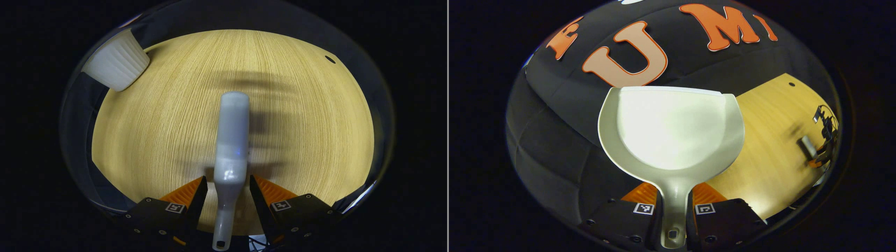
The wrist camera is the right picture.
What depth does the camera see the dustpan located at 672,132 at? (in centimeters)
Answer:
I'd say 15.5 cm.
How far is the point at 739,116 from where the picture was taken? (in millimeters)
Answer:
Approximately 141 mm.
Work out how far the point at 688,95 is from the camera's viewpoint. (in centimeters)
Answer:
Its depth is about 16.3 cm.
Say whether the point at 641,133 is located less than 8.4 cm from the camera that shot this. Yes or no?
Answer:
no
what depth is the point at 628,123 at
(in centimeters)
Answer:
Close to 15.3 cm.
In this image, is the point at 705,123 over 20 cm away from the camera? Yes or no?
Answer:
no
